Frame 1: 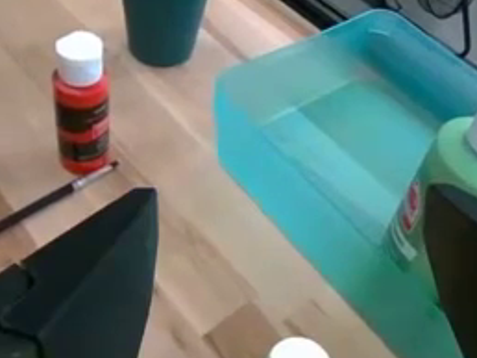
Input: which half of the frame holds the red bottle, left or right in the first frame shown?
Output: left
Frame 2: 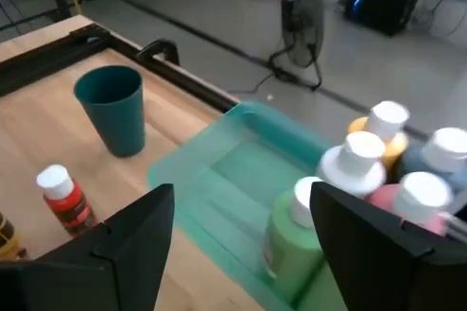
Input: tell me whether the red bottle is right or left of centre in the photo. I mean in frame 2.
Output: left
